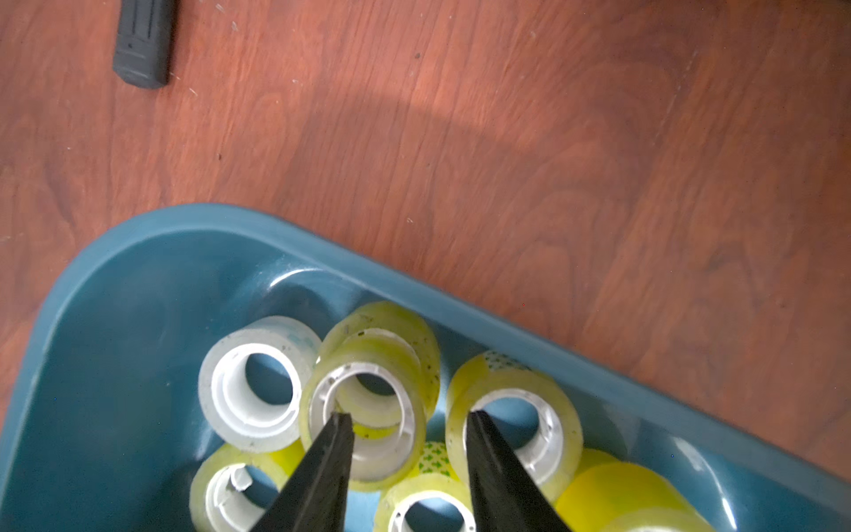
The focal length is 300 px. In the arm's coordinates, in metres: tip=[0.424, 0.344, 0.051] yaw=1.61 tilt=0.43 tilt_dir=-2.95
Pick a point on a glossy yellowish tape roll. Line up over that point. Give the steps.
Glossy yellowish tape roll: at (432, 481)
Where the gripper would land: (417, 433)
Gap right in the picture ≈ 0.005 m
Gap up in the picture ≈ -0.025 m
Picture right, in the arm's axes = (cos(yaw), sin(yaw)) = (cos(1.61), sin(1.61)) = (-0.039, 0.999)
Picture up, in the arm's axes = (-sin(yaw), cos(yaw)) = (-0.999, -0.039)
Move = gap right · picture right + gap up · picture up = 0.005 · (-0.039, 0.999) + (-0.025) · (-0.999, -0.039) = (0.025, 0.006) m
Target = tip + move = (0.424, 0.344) + (0.025, 0.006) = (0.449, 0.350) m
Length of the move = √(0.025² + 0.006²) = 0.026 m
Already lined up (within 0.02 m)? 0.026 ≥ 0.02, so no
